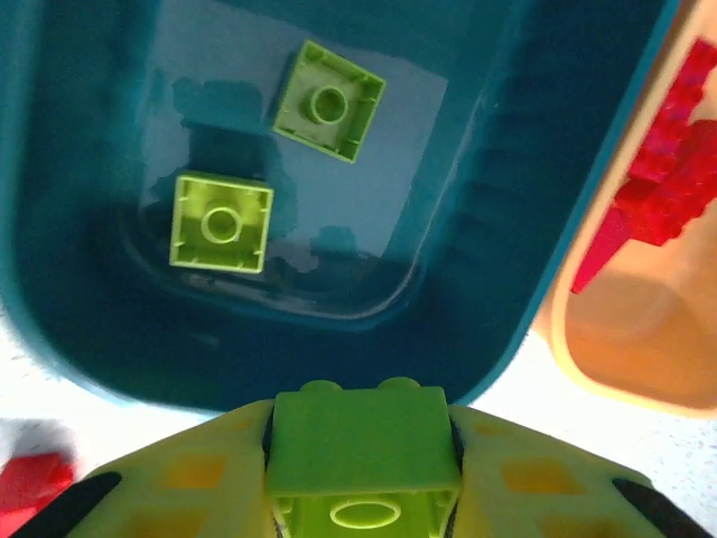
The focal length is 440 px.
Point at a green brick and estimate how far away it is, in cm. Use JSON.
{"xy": [362, 460], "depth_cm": 7.1}
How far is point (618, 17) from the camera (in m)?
0.148
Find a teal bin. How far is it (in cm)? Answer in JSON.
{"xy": [415, 254], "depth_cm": 20.5}
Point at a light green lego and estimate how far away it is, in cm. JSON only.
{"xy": [220, 219], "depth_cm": 15.8}
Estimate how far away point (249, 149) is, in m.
0.170
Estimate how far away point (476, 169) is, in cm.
19.4
